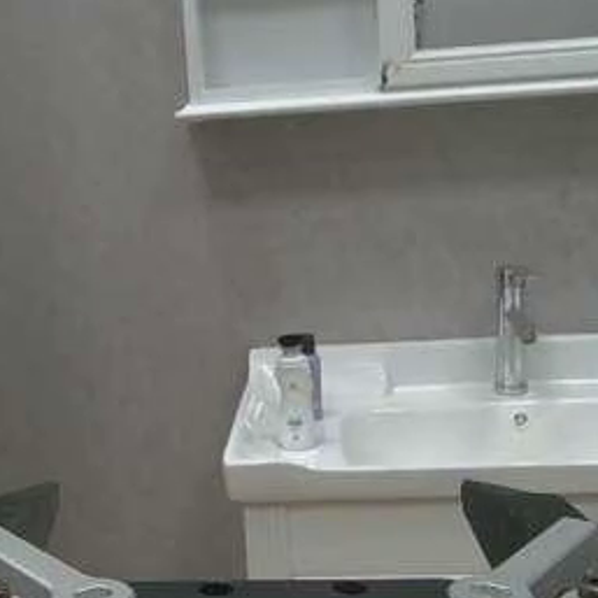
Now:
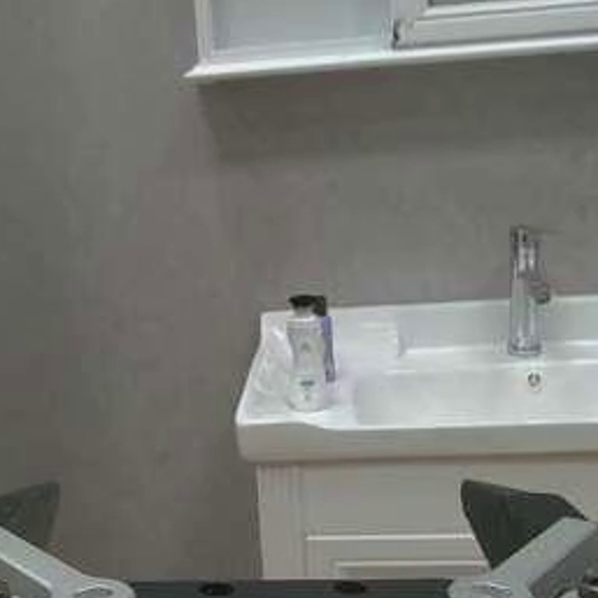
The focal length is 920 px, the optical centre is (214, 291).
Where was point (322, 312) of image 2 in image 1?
[310, 351]
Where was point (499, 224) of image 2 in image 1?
[485, 263]
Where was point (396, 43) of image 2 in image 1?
[385, 85]
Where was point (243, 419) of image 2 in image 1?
[230, 460]
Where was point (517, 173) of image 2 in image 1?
[504, 213]
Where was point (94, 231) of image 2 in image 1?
[84, 267]
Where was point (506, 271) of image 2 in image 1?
[492, 310]
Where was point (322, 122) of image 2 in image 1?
[311, 161]
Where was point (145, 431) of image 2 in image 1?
[133, 467]
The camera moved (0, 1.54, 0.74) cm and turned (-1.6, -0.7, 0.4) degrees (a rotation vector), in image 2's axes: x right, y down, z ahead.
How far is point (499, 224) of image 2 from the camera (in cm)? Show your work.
Match in image 1: (485, 263)
Lens distortion: small
Without the rotation = (485, 263) rotated by (1.6, 0.7, -0.4) degrees = (497, 235)
Parallax in y = 235 - 224 = 11 px
Pixels from centre = 235 - 291 = -56 px
Depth = (focal length * move down - pixels from centre * move ahead) / parallax = (920 * 1.54 - (-56) * 0.74) / 11 = (1416.8 - (-41.44)) / 11 = 1458.24 / 11 = 132.6 cm
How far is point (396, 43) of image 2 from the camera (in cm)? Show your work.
Match in image 1: (385, 85)
Lens distortion: small
Without the rotation = (385, 85) rotated by (1.6, 0.7, -0.4) degrees = (396, 56)
Parallax in y = 56 - 43 = 13 px
Pixels from centre = 56 - 291 = -235 px
Depth = (focal length * move down - pixels from centre * move ahead) / parallax = (920 * 1.54 - (-235) * 0.74) / 13 = (1416.8 - (-173.9)) / 13 = 1590.7 / 13 = 122.4 cm
